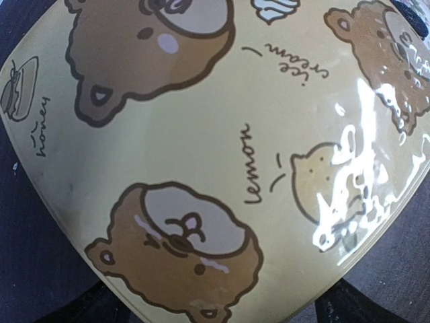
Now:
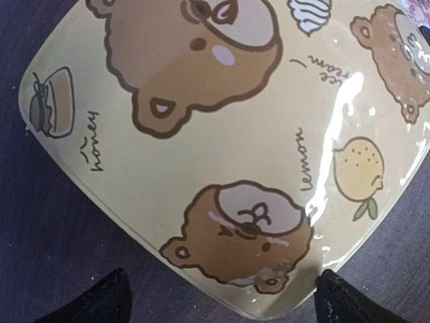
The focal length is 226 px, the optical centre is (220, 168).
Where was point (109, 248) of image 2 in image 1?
hidden
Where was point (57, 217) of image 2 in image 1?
[53, 252]
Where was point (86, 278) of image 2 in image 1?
hidden
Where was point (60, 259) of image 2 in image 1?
[62, 293]
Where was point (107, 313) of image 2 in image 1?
on the gripper
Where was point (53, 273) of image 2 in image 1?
[57, 308]
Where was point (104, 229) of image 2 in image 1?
hidden
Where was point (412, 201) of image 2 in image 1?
hidden
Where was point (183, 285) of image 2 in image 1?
hidden
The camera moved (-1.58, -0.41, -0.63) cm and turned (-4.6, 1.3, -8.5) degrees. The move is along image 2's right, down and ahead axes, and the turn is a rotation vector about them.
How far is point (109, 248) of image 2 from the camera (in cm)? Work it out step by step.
In image 1: hidden, so can't triangulate
Estimated depth ≈ 15.4 cm
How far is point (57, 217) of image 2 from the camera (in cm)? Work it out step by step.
In image 1: (53, 252)
Lens distortion: too large to triangulate
Estimated depth ≈ 15.2 cm
